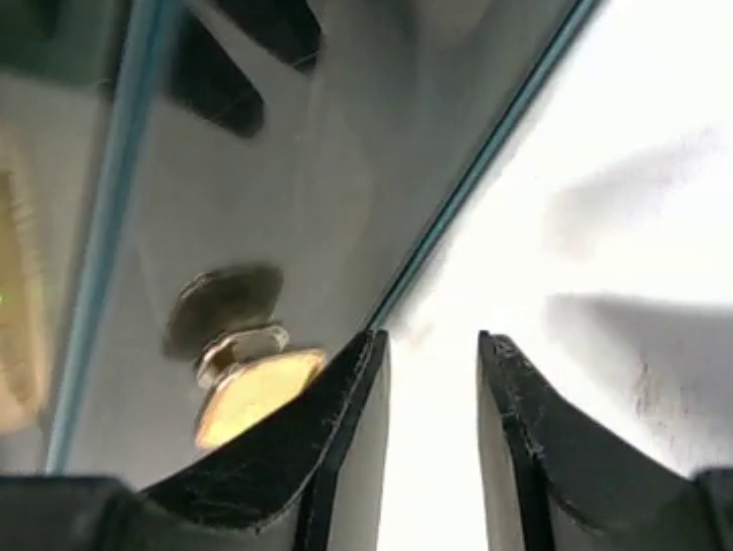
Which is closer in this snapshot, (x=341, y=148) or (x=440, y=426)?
(x=341, y=148)

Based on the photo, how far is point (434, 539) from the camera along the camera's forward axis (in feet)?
0.726

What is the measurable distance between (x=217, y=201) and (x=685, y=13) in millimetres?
87

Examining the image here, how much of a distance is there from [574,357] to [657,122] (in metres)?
0.053

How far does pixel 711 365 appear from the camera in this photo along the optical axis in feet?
0.453

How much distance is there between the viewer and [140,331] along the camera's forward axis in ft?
0.515

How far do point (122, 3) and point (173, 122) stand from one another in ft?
0.076

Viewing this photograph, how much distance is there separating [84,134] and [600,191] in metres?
0.094

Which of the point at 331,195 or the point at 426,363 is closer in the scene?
the point at 331,195

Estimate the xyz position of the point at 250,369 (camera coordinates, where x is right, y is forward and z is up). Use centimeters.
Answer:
(-2.6, 18.2, -2.1)

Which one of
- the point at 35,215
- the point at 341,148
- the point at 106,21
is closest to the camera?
the point at 106,21

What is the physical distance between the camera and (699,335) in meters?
0.139

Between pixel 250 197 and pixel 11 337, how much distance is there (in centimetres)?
4.7

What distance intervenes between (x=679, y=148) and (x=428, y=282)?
0.082 m

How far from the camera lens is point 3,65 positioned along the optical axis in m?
0.102

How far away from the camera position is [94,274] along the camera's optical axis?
0.461ft

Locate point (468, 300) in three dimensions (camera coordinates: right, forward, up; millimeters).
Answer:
(25, 192, -6)

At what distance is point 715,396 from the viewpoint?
138 millimetres

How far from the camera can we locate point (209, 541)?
65 millimetres

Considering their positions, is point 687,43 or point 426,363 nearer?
point 687,43

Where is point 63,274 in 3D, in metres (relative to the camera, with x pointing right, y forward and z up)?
(-0.050, 0.137, 0.000)

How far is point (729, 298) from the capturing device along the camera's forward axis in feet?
0.436

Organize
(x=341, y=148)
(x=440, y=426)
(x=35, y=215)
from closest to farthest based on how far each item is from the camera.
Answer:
(x=35, y=215)
(x=341, y=148)
(x=440, y=426)
